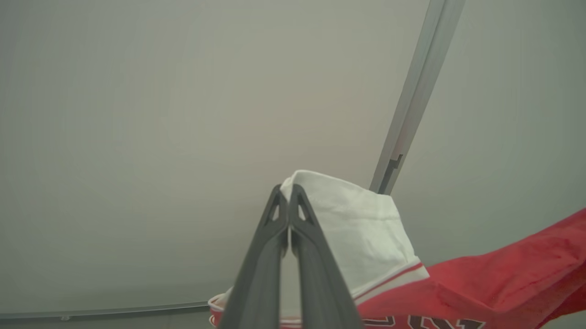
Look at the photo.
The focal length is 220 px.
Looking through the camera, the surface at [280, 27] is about 250 mm away.
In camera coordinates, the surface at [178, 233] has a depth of 410 mm.
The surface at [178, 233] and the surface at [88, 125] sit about 221 mm from each other.
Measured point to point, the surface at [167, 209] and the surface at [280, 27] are 324 mm apart.
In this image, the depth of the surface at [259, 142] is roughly 317 mm.
